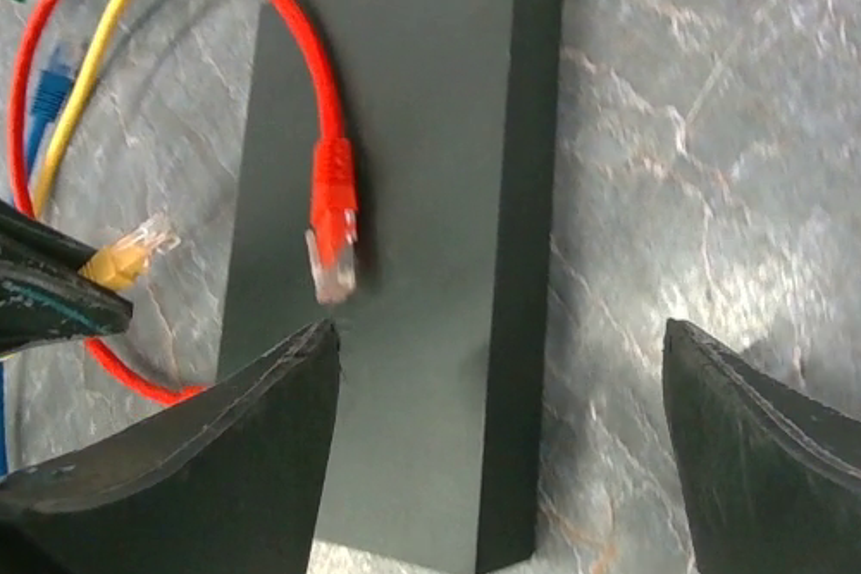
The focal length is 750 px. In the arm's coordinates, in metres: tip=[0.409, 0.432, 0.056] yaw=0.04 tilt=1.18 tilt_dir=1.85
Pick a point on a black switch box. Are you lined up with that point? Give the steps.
Black switch box: pixel (441, 24)
Spot straight below the gripper: (588, 354)
Error right in the image ≈ -0.028 m
Error up in the image ≈ 0.085 m
Image right, in the arm's axes = (cos(yaw), sin(yaw)) = (cos(0.04), sin(0.04)) = (0.999, 0.040)
Image up, in the arm's axes = (-sin(yaw), cos(yaw)) = (-0.040, 0.999)
Move = error right × image right + error up × image up = -0.028 × (0.999, 0.040) + 0.085 × (-0.040, 0.999) = (-0.031, 0.084) m
Goal = tip + move = (0.409, 0.432) + (-0.031, 0.084) = (0.378, 0.516) m
Length of the move = √((-0.031)² + 0.084²) = 0.090 m
Lined up (within 0.02 m)? 0.090 ≥ 0.02, so no
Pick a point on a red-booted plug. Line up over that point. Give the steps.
Red-booted plug: pixel (334, 180)
Spot straight below the gripper: (588, 354)
Error right in the image ≈ -0.056 m
Error up in the image ≈ 0.045 m
Image right, in the arm's axes = (cos(yaw), sin(yaw)) = (cos(0.04), sin(0.04)) = (0.999, 0.040)
Image up, in the arm's axes = (-sin(yaw), cos(yaw)) = (-0.040, 0.999)
Move = error right × image right + error up × image up = -0.056 × (0.999, 0.040) + 0.045 × (-0.040, 0.999) = (-0.058, 0.043) m
Goal = tip + move = (0.409, 0.432) + (-0.058, 0.043) = (0.351, 0.475) m
Length of the move = √((-0.058)² + 0.043²) = 0.072 m
Lined up to begin with (within 0.02 m)? 0.072 ≥ 0.02, so no
